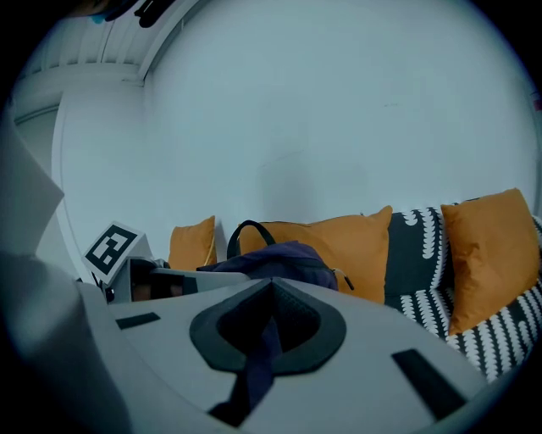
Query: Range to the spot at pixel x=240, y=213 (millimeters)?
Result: It's 692 mm away.
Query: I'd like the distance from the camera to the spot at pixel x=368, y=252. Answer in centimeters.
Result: It's about 24.7 cm away.
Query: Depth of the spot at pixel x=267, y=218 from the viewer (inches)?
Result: The depth is 24.3 in.
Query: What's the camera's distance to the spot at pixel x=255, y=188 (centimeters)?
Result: It's 60.0 cm away.
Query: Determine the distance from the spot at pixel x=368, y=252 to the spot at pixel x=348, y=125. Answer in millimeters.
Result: They're about 417 mm apart.
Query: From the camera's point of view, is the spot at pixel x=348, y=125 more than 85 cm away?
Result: No
